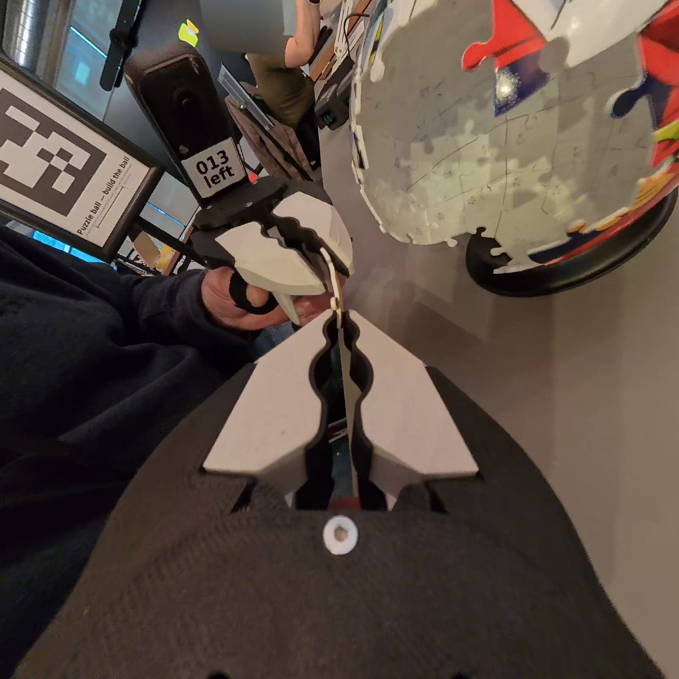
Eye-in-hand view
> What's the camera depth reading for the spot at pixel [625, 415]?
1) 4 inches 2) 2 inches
1) 4 inches
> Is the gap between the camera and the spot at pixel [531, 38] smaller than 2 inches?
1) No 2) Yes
1) No
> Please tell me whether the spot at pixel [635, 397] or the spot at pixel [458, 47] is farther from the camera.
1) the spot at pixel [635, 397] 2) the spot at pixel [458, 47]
1) the spot at pixel [635, 397]
